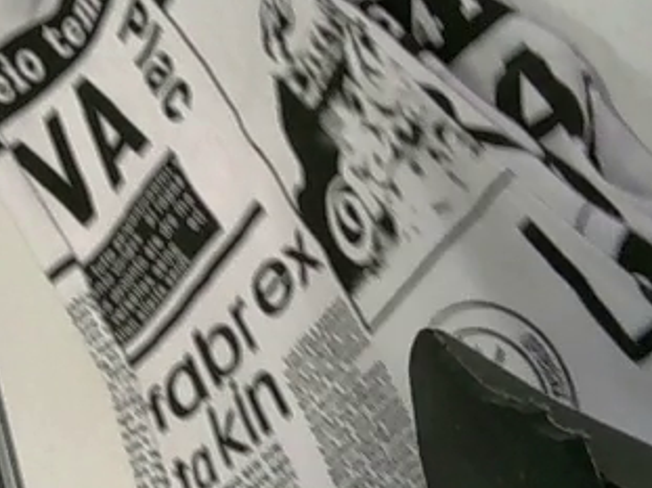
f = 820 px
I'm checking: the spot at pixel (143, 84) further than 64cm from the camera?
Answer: No
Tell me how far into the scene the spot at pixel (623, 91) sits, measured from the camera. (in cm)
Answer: 24.0
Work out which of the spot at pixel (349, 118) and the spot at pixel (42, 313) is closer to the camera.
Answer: spot at pixel (349, 118)
